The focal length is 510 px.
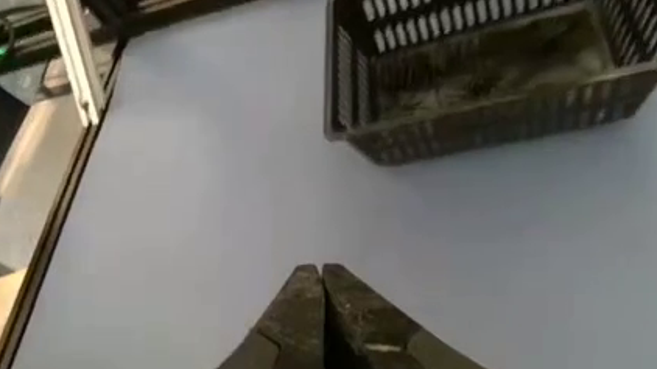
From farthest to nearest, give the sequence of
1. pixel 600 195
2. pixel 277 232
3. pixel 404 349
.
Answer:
pixel 277 232, pixel 600 195, pixel 404 349

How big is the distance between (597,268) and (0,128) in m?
2.218

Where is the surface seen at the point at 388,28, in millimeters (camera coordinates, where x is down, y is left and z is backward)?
(-97, -36, -327)

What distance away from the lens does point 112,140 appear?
0.417 meters

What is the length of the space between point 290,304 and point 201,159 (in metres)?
0.297

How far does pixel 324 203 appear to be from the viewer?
1.006ft

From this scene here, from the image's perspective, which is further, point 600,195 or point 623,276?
point 600,195

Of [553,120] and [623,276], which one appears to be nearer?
[623,276]

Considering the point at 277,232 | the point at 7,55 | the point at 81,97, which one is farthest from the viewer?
the point at 7,55

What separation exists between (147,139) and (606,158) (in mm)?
314

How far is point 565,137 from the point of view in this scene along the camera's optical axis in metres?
0.274

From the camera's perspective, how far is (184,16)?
1.512ft

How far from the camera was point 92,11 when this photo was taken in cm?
46.3

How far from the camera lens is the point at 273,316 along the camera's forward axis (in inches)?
3.06

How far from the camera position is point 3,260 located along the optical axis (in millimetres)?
1621

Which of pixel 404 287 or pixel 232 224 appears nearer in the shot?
pixel 404 287

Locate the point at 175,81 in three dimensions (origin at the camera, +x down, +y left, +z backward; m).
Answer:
(-0.088, 0.132, -0.424)

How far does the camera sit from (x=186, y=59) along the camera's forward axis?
1.424 ft

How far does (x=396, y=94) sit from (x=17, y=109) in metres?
2.121

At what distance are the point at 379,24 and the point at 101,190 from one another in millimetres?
246

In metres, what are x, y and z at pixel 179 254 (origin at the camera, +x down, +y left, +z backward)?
(0.047, 0.099, -0.327)

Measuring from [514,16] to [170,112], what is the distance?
25.7cm

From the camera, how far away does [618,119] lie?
0.859 feet
